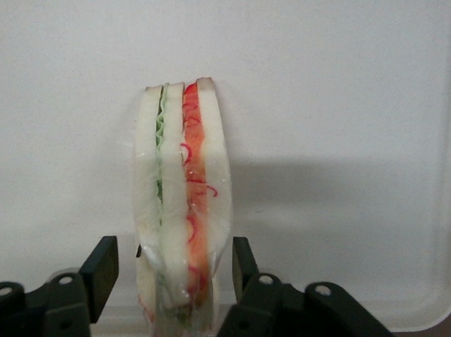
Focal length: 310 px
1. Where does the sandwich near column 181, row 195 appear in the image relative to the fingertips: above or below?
above
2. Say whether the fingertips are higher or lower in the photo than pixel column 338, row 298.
higher
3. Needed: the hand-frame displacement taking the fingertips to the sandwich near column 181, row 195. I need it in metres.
right: 0.004 m, up: 0.033 m and back: 0.010 m
